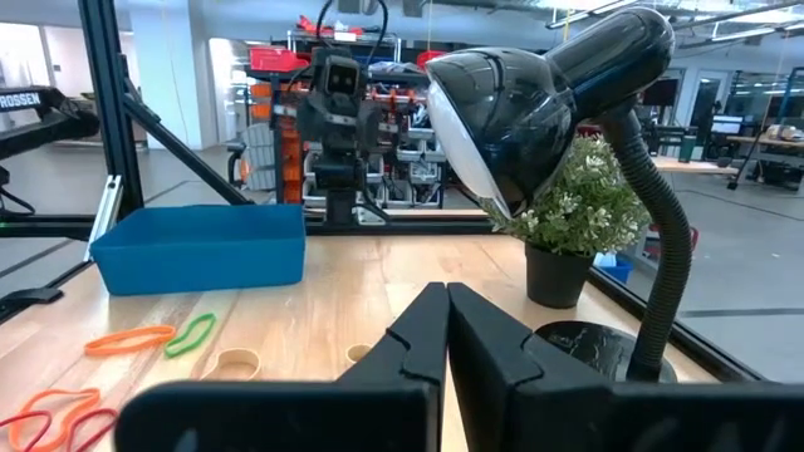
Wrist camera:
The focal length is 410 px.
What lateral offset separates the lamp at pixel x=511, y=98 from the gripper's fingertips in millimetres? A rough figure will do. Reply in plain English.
Measured sideways from the fingers, the position of the lamp at pixel x=511, y=98 is 59 millimeters to the right.
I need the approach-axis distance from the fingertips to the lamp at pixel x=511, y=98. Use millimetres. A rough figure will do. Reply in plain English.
The axial distance from the jaws to the lamp at pixel x=511, y=98 is 180 millimeters.
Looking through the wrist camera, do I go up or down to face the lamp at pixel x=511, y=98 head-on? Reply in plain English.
From the wrist cam's viewpoint, getting the tool on the lamp at pixel x=511, y=98 means going up.
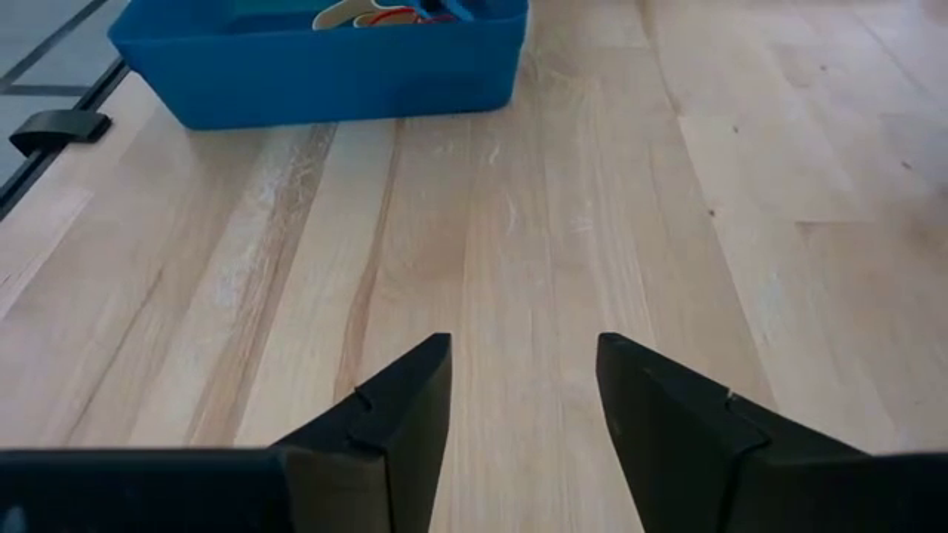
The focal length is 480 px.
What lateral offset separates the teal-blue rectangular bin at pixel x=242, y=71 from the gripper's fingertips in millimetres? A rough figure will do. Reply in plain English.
Measured sideways from the fingers, the position of the teal-blue rectangular bin at pixel x=242, y=71 is 155 millimeters to the left.
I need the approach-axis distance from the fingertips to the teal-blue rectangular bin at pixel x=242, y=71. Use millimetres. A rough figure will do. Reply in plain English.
The axial distance from the jaws to the teal-blue rectangular bin at pixel x=242, y=71 is 220 millimeters.
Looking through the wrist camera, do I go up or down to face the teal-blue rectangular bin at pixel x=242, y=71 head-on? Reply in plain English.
From the wrist cam's viewpoint, getting the tool on the teal-blue rectangular bin at pixel x=242, y=71 means going up.
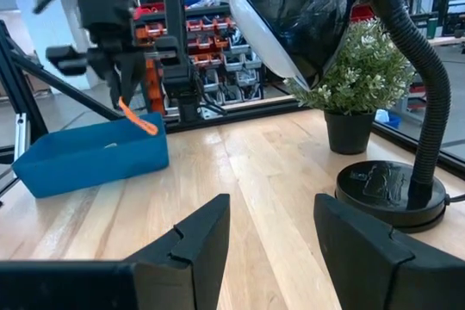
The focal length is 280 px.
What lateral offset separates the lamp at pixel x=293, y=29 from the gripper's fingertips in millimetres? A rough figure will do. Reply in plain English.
Measured sideways from the fingers, the position of the lamp at pixel x=293, y=29 is 27 millimeters to the right.
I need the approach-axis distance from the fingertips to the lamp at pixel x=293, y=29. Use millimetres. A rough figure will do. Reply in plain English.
The axial distance from the jaws to the lamp at pixel x=293, y=29 is 142 millimeters.
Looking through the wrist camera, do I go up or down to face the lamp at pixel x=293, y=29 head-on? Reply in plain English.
From the wrist cam's viewpoint, getting the tool on the lamp at pixel x=293, y=29 means going up.
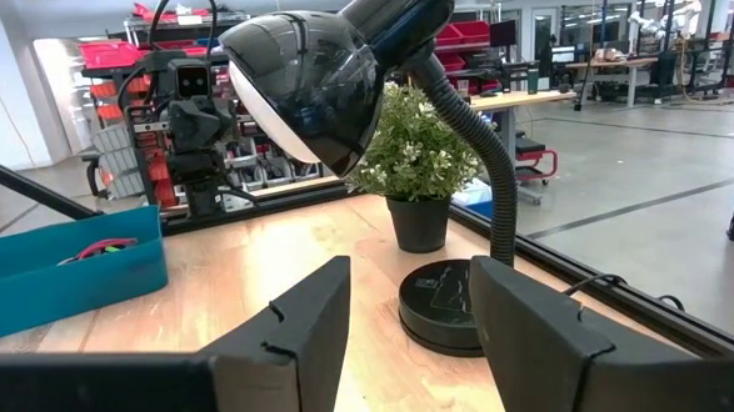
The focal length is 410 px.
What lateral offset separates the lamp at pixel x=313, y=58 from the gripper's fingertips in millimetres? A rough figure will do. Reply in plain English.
Measured sideways from the fingers, the position of the lamp at pixel x=313, y=58 is 47 millimeters to the left.
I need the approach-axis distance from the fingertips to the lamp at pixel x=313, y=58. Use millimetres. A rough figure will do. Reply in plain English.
The axial distance from the jaws to the lamp at pixel x=313, y=58 is 177 millimeters.
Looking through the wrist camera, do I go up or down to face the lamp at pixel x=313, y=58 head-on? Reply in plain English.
From the wrist cam's viewpoint, getting the tool on the lamp at pixel x=313, y=58 means going up.
